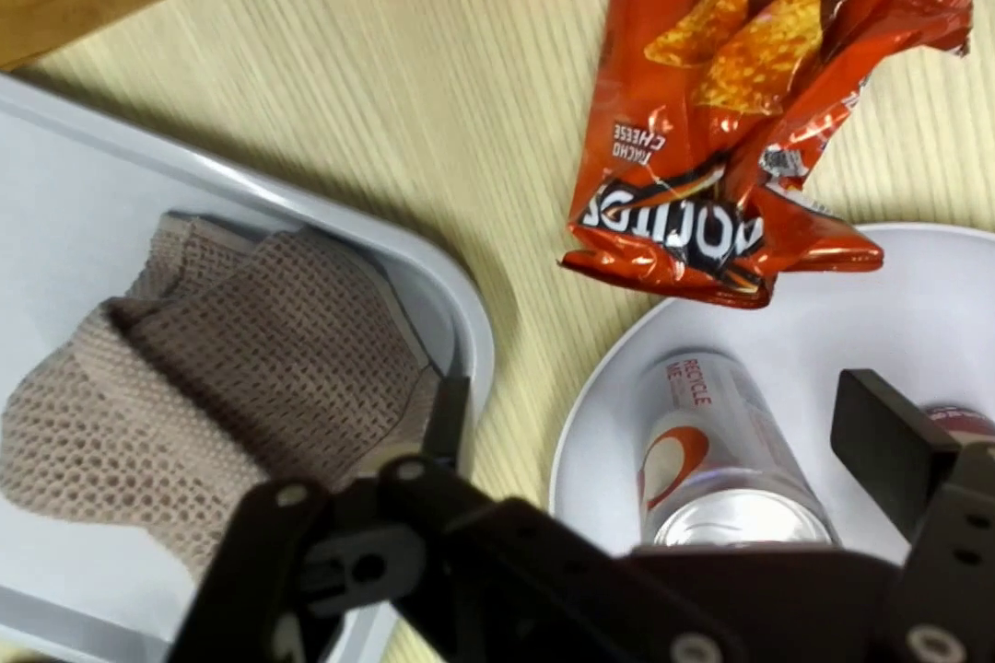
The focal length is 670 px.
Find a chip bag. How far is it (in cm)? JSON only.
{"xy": [731, 75], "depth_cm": 20.6}
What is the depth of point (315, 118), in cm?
26.8
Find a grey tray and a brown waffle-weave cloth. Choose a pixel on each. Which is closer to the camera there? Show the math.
Grey tray: at (56, 180), depth: about 28.3 cm
Brown waffle-weave cloth: at (240, 376), depth: about 23.0 cm
Depths: 23.0 < 28.3
Closer: brown waffle-weave cloth
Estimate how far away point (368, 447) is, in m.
0.250
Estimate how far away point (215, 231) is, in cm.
27.7
